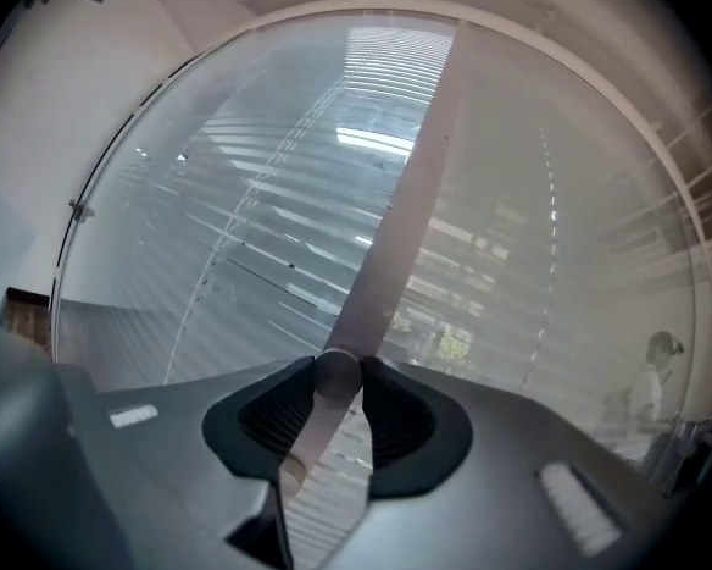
Let me know whether the small round silver knob located at (x=339, y=375) is farther from the camera than 14 cm. Reply YES or NO. -> NO
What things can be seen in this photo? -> A gripper with black finger pads, a round knob, a shiny panel with a long strip across it, reflections of window blinds and a person, and a pale wall.
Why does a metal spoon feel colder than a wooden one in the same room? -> Metal conducts heat away from your hand faster than wood does.
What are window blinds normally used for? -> They are used to control how much light comes through a window and to give privacy.
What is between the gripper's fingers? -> A small round knob
